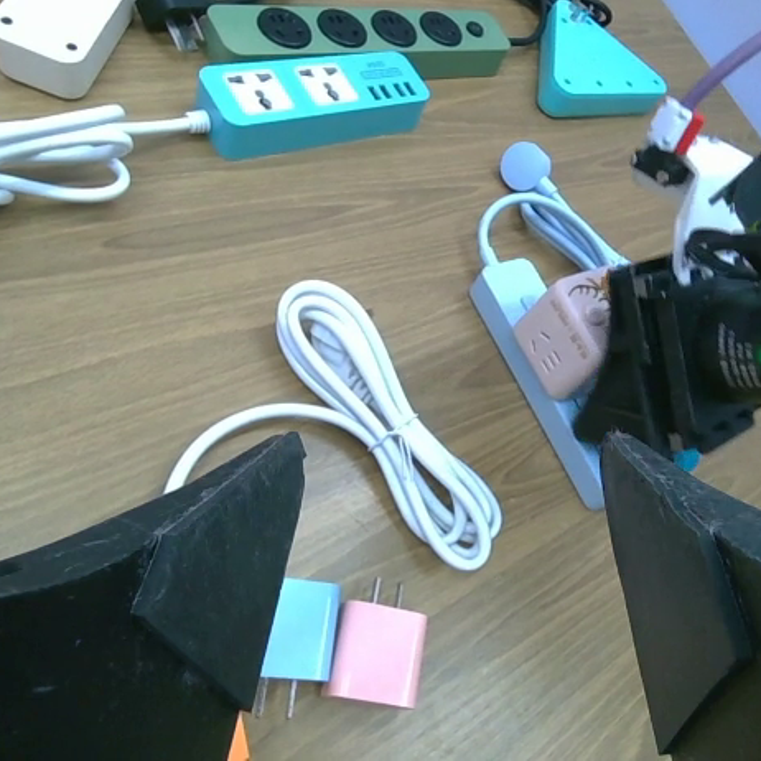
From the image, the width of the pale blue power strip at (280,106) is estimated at 5.8 cm.
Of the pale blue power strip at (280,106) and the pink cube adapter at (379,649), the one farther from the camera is the pale blue power strip.
